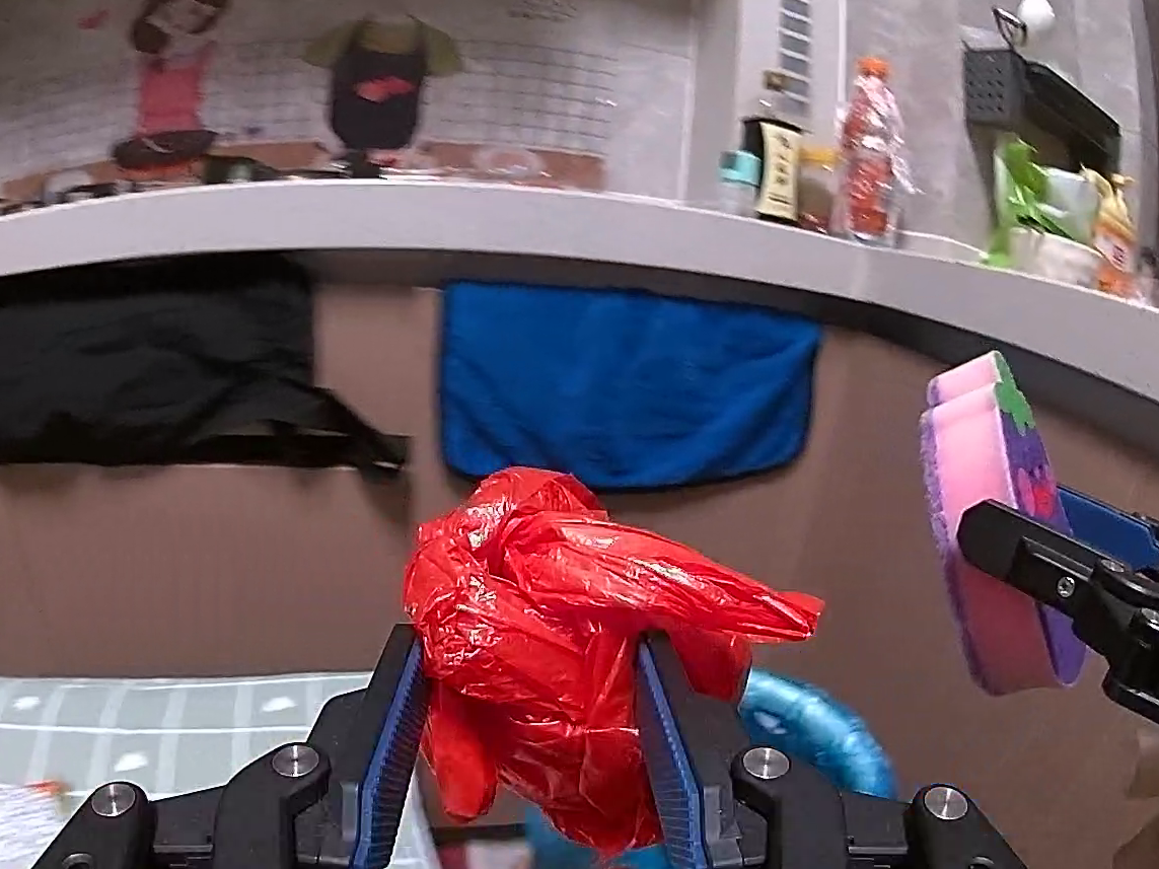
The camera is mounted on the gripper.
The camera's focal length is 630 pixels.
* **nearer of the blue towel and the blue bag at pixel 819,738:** The blue bag
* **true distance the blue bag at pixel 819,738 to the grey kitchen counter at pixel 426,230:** 48 centimetres
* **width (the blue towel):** 17 centimetres
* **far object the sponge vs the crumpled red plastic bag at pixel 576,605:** The sponge
